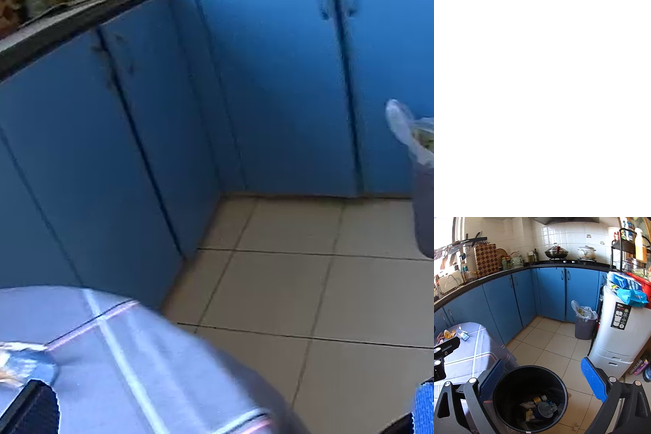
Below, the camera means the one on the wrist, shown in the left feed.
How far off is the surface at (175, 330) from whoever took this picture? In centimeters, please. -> 34.8 cm from the camera.
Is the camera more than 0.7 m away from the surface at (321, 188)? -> yes
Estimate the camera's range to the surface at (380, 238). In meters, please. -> About 1.271 m from the camera.
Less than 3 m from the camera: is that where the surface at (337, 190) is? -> yes
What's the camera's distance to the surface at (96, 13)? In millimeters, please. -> The depth is 941 mm.
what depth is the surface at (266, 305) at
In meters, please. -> Maybe 1.176 m.
